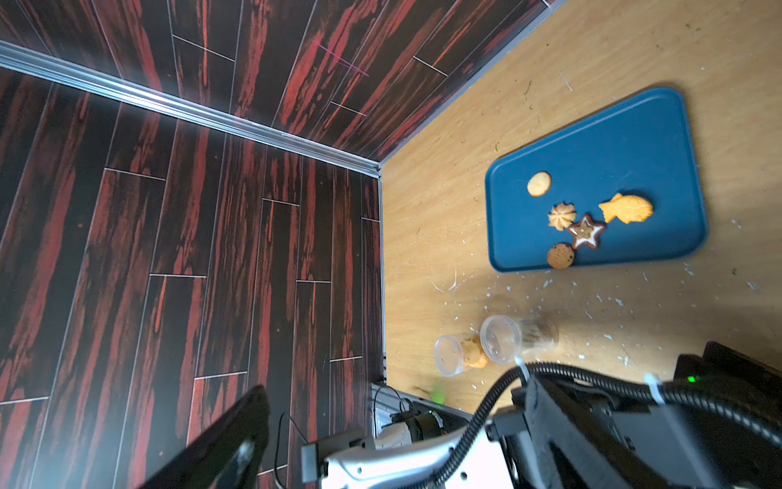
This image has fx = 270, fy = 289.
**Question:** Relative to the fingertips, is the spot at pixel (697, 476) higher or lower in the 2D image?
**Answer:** The spot at pixel (697, 476) is lower in the 2D image.

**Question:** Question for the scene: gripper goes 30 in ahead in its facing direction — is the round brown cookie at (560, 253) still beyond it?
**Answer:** No.

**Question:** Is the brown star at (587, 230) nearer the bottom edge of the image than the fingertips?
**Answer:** No.

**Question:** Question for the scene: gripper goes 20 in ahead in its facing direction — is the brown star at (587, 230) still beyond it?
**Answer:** No.

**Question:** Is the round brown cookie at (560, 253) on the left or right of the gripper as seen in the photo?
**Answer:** It's right for the round brown cookie at (560, 253).

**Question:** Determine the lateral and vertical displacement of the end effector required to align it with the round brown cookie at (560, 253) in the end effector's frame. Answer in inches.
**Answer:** It's 10.4 in to the right and 4.9 in down in the gripper's frame.

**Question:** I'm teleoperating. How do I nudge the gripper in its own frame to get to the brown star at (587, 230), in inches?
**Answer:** The fingertips will meet the brown star at (587, 230) after a gripper-frame move of 11.2 in to the right, 3.2 in down and 12.5 in forward.

